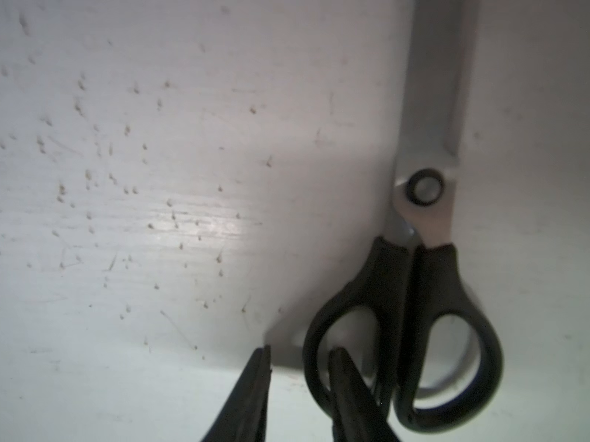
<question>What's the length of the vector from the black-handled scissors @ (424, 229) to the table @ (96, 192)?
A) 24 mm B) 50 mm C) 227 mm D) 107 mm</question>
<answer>D) 107 mm</answer>
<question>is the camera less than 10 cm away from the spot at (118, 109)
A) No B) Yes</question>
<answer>B) Yes</answer>
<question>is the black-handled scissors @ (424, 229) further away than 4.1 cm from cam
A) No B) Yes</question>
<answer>B) Yes</answer>
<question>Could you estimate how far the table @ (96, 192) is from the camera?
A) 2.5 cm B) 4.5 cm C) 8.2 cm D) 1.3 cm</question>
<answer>C) 8.2 cm</answer>
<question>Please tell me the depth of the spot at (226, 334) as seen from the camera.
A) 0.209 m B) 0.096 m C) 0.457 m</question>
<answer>B) 0.096 m</answer>
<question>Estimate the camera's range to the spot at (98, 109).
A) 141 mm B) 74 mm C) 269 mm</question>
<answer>B) 74 mm</answer>
